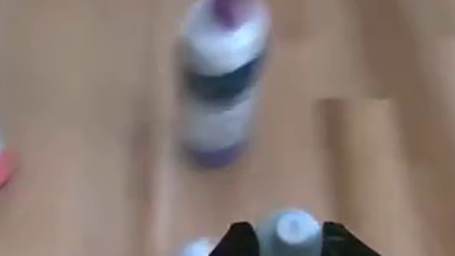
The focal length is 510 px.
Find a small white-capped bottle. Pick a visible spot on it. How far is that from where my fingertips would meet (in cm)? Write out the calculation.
Where the fingertips would meet: pixel (292, 244), depth ≈ 10.9 cm
Small white-capped bottle: pixel (225, 33), depth ≈ 18.5 cm
Ahead = object depth − fingertip depth = 18.5 − 10.9 = 7.6 cm
Right of the fingertips ≈ -1.7 cm
Down from the fingertips ≈ -6.3 cm
Straight-line distance = √(ahead² + right² + down²) = √(7.6² + (-1.7)² + (-6.3)²) = 10.0 cm
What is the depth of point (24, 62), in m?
0.286
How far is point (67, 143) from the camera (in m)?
0.266
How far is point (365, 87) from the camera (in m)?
0.301
